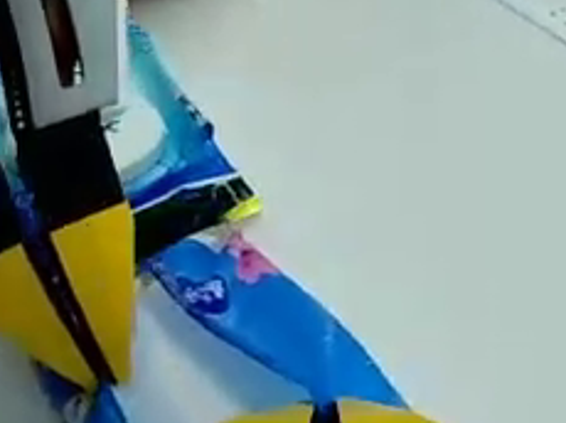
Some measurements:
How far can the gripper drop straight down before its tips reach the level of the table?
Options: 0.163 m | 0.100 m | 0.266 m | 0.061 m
0.061 m
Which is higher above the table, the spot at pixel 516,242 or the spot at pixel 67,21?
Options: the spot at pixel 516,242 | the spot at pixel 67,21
the spot at pixel 67,21
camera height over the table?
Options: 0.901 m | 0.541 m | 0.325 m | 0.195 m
0.195 m
